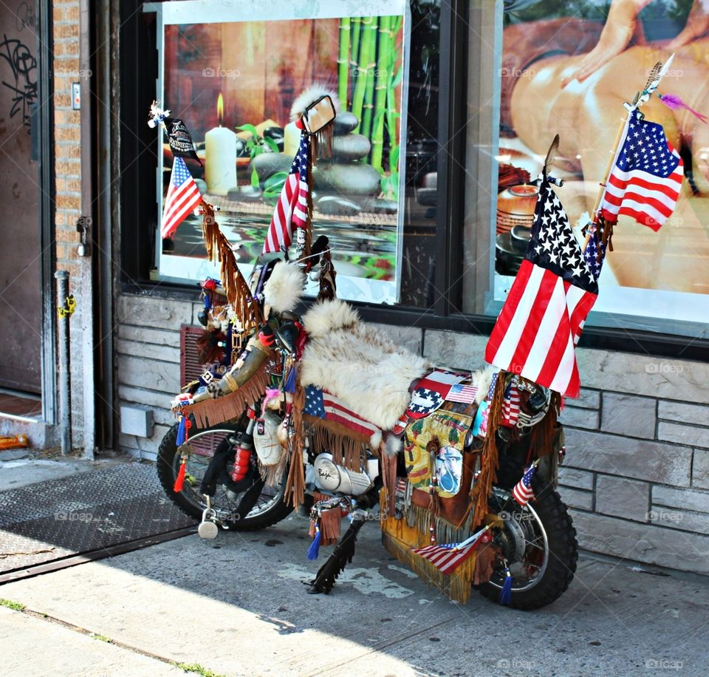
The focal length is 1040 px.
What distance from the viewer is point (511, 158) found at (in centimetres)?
594

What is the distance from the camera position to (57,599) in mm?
4961

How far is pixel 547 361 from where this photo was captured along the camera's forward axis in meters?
4.19

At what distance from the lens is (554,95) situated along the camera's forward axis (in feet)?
18.9

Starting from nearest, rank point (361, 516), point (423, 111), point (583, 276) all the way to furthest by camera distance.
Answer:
point (583, 276) < point (361, 516) < point (423, 111)

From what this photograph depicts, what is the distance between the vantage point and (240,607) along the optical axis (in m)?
4.84

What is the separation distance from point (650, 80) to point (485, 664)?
2544 millimetres

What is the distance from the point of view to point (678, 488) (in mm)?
5250

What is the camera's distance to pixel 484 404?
4531 mm

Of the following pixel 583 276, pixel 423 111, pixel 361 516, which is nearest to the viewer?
pixel 583 276

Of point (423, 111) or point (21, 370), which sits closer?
point (423, 111)

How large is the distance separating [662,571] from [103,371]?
423 centimetres

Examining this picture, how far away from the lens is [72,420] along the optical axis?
7.72 metres

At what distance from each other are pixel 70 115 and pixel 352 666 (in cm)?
481

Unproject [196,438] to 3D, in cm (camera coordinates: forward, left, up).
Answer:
(577, 87, -55)

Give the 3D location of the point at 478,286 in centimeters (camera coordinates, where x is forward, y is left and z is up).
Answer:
(614, -74, 31)

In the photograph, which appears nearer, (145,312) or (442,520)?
(442,520)

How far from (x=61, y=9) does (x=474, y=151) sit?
11.0 feet

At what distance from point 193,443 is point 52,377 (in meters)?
2.34

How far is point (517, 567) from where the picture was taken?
507 cm

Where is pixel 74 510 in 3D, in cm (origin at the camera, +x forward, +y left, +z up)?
(635, 171, -105)

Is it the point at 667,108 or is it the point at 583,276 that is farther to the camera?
the point at 667,108

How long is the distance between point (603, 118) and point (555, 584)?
2.51m
